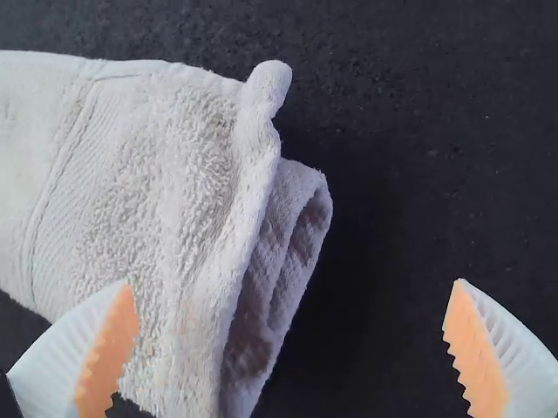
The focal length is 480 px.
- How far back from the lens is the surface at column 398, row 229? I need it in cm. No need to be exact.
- ~14 cm
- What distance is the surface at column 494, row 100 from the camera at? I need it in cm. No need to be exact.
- ~13 cm
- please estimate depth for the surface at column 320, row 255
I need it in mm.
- ~146 mm
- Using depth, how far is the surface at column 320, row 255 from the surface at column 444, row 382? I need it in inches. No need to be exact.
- ~2 in
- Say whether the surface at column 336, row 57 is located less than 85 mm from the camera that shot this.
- No
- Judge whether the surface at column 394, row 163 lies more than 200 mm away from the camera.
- No
